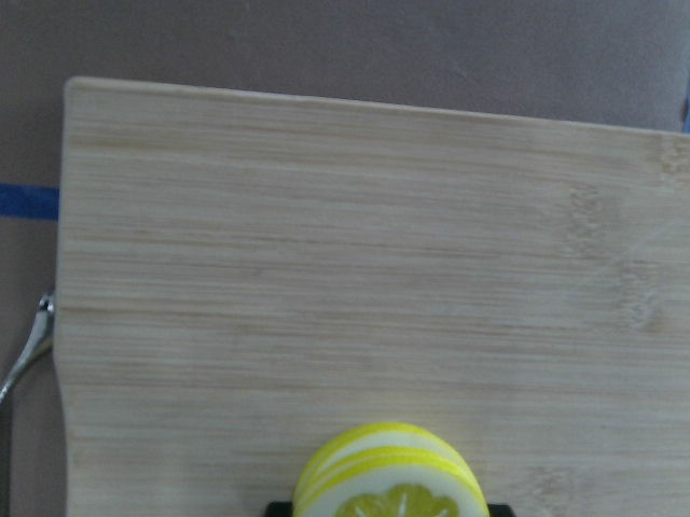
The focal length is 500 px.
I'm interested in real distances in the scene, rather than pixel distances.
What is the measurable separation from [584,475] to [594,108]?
0.431 ft

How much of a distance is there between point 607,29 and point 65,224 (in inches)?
7.70

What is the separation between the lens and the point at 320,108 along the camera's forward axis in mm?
155

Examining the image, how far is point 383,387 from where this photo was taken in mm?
163

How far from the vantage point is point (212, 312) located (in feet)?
0.511

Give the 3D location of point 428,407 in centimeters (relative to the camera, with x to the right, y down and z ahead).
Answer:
(2.7, 5.0, 16.5)

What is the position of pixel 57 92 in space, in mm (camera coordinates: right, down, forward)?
(-91, -52, 157)

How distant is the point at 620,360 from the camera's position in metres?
0.172

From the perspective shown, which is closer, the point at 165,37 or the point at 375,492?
the point at 375,492

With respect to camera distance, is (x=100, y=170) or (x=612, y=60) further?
(x=612, y=60)

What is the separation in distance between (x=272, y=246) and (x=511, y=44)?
0.111 metres

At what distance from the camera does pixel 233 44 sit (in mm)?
162

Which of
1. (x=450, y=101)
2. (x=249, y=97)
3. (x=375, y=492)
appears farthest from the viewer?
(x=450, y=101)

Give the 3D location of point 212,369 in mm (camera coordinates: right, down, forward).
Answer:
(-42, 36, 157)

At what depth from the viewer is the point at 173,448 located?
0.515 ft

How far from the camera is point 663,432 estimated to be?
17.6cm

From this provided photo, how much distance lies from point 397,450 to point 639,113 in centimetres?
15.1

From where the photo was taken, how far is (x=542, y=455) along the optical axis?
6.72 inches

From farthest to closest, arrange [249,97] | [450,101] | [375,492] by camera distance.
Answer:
[450,101] > [249,97] > [375,492]

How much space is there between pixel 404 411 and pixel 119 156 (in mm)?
120

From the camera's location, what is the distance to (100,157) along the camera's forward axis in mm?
149

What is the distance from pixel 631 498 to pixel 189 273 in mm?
171
